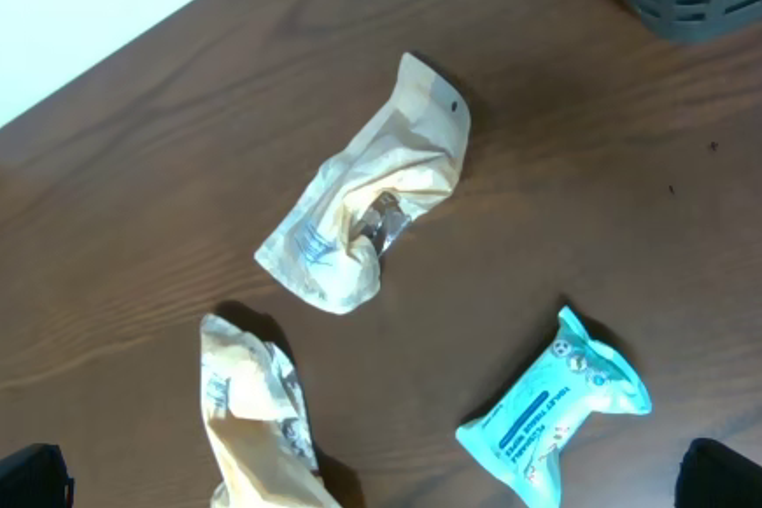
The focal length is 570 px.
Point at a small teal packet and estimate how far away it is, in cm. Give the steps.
Position in the image: (554, 419)
Endpoints: (501, 481), (615, 350)
Size in the image = sqrt((615 - 501)^2 + (481 - 350)^2) = 174 px
Actual size ≈ 11.4 cm
Depth = focal length * actual size / size in the image = 570 * 11.4 / 174 = 37.3 cm
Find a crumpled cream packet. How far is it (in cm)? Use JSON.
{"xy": [359, 207], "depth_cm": 44.6}
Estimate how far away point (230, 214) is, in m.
0.56
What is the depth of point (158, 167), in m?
0.61
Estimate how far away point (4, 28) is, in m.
0.61
